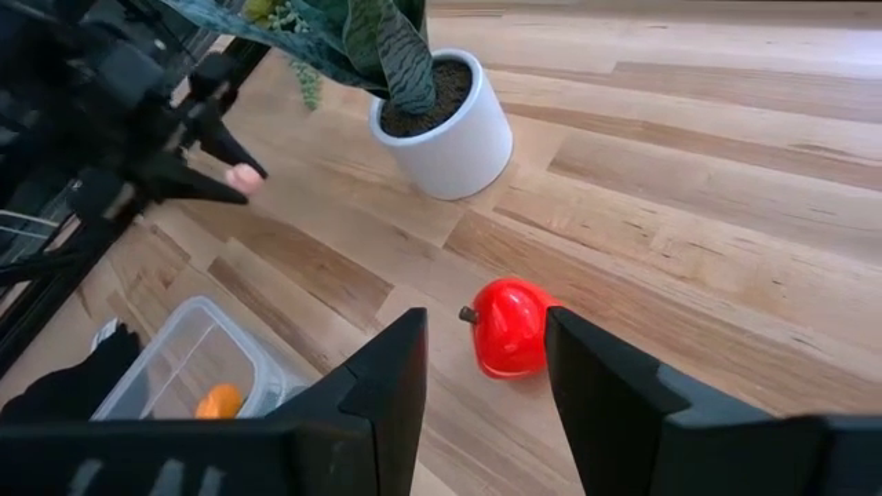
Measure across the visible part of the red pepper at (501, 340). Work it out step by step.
Physical size ≈ 5.8 cm
Edges: (493, 376), (517, 278)
Apparent size = √((517 - 493)² + (376 - 278)²) = 101 px
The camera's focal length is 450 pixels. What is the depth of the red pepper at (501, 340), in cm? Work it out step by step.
Distance from the camera = focal length × physical size / apparent size = 450 × 5.8 / 101 = 25.8 cm
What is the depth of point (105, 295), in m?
0.550
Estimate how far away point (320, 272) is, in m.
0.404
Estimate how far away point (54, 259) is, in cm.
56.5
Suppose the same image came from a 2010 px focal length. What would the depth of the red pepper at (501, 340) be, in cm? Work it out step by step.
Distance from the camera = focal length × physical size / apparent size = 2010 × 5.8 / 101 = 115.4 cm
